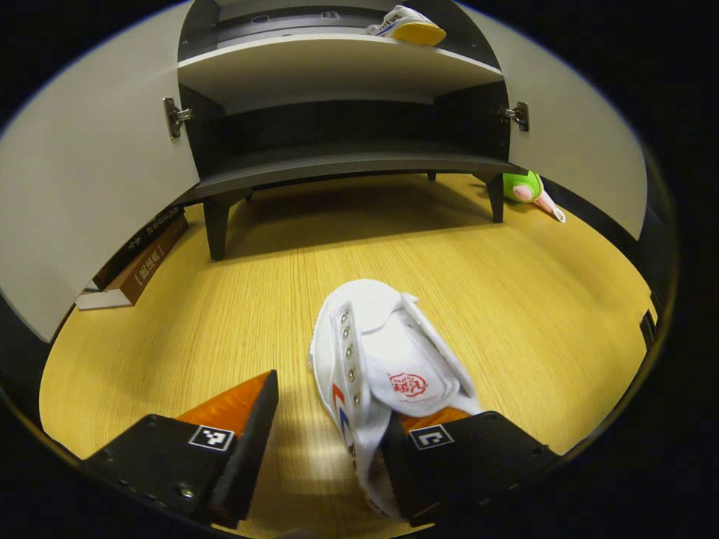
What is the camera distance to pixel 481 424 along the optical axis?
6.7cm

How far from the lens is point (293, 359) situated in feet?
0.60

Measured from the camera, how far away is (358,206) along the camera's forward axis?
1.376 feet

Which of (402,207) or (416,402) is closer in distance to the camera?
(416,402)

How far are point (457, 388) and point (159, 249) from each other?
0.46m

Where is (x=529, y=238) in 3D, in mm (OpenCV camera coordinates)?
(289, -58, 326)

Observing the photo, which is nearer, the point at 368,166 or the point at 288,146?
the point at 368,166

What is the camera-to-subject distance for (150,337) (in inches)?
7.30

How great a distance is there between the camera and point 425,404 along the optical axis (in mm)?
98

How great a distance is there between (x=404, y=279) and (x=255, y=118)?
1.540 feet

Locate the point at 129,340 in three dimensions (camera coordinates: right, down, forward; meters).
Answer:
(-0.272, 0.100, 0.174)

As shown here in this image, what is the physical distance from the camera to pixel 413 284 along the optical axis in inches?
9.88

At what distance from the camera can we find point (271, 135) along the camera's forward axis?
413 mm

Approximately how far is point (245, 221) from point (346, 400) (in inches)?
15.66

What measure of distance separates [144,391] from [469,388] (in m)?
0.27

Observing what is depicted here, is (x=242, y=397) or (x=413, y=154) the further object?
(x=413, y=154)

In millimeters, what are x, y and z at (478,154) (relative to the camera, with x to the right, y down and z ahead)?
(207, -216, 325)

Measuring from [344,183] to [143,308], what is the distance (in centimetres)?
50.2

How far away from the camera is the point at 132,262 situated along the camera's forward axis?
241mm

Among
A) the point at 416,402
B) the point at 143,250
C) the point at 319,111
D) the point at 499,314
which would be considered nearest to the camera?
the point at 416,402

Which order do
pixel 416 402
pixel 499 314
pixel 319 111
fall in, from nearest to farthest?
pixel 416 402
pixel 499 314
pixel 319 111

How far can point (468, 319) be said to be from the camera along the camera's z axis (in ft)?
0.68
